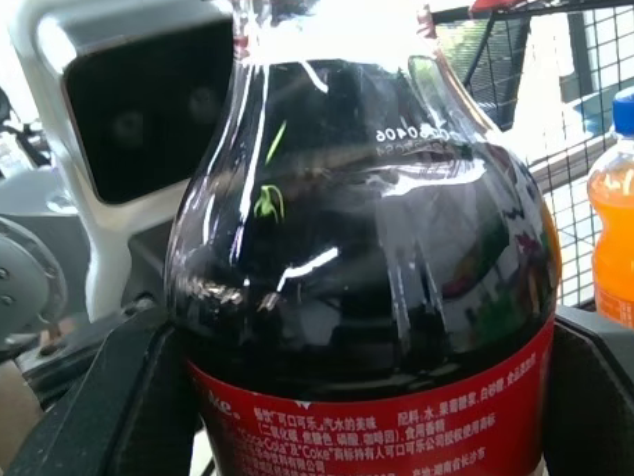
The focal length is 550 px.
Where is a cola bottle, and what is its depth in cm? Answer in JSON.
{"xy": [418, 383], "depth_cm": 6.1}
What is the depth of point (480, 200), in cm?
6.7
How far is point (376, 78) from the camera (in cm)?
6.8
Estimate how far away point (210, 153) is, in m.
0.079
